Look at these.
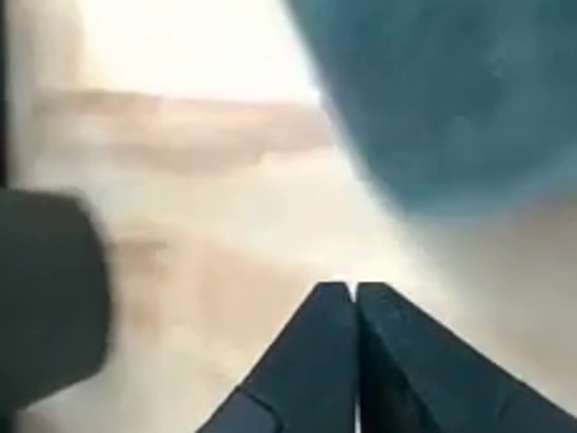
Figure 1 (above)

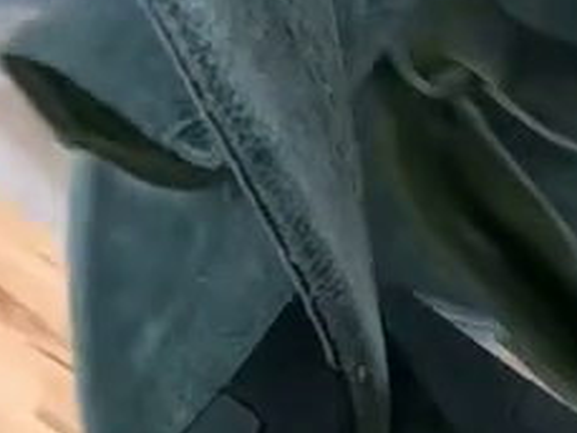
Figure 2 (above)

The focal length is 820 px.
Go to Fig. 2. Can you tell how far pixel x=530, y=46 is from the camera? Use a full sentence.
The distance between the lens and pixel x=530, y=46 is 25.8 centimetres.
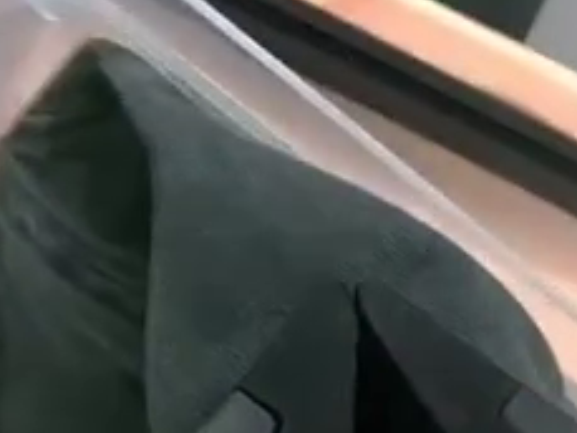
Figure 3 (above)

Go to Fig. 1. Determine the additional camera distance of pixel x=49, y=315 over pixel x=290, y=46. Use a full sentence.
Along the optical axis, pixel x=49, y=315 is offset behind pixel x=290, y=46 by 8.6 centimetres.
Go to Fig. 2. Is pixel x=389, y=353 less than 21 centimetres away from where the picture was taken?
Yes
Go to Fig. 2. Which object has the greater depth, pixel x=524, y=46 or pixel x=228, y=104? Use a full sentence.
Of pixel x=524, y=46 and pixel x=228, y=104, the one with the larger depth is pixel x=524, y=46.
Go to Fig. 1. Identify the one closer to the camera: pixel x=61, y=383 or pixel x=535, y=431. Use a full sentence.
Of pixel x=61, y=383 and pixel x=535, y=431, the shallower in depth is pixel x=535, y=431.
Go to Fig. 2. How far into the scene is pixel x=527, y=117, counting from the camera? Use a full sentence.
The photo places pixel x=527, y=117 at a depth of 25.7 centimetres.
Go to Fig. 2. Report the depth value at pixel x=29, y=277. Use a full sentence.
The distance between the camera and pixel x=29, y=277 comes out to 45.5 centimetres.
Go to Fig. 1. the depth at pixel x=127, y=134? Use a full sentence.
The camera depth at pixel x=127, y=134 is 30.8 centimetres.
